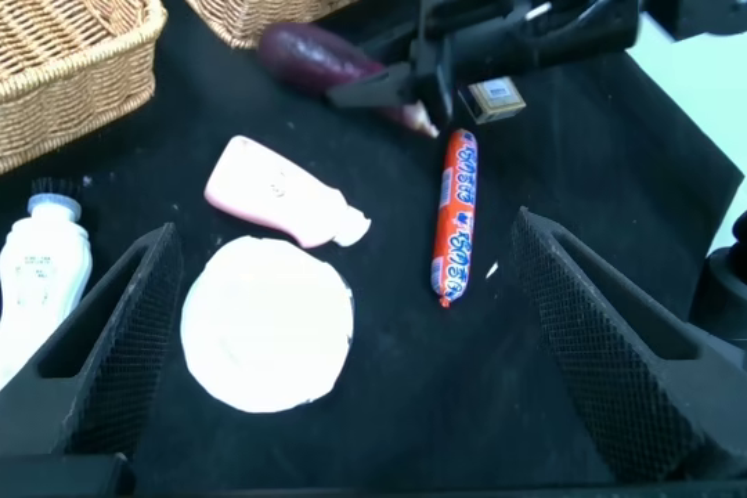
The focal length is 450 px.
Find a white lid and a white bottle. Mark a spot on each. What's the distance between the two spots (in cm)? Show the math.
White lid: pixel (356, 223), depth ≈ 32.1 cm
White bottle: pixel (46, 263), depth ≈ 22.1 cm
Difference across the image ≈ 16.7 cm
Depth difference = 32.1 - 22.1 = 10.0 cm
Total distance = √(difference across the image² + depth difference²) = √(16.7² + 10.0²) = 19.5 cm
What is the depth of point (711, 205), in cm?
55.6
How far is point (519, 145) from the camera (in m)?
0.459
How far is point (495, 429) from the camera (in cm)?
32.0
